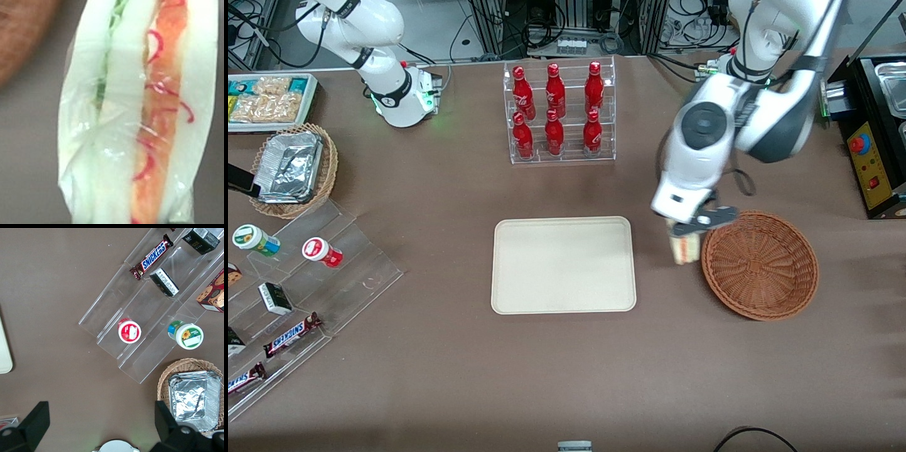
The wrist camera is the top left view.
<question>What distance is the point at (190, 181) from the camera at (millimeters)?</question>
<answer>Maybe 133mm.</answer>
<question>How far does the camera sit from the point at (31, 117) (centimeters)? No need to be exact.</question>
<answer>Approximately 41cm.</answer>
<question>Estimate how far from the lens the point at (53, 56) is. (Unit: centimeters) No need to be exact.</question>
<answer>Roughly 39cm from the viewpoint.</answer>
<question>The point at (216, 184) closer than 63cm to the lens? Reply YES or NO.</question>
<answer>YES</answer>
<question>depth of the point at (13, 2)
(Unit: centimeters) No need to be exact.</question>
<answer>Approximately 37cm.</answer>
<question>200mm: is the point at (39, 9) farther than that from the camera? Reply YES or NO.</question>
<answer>YES</answer>
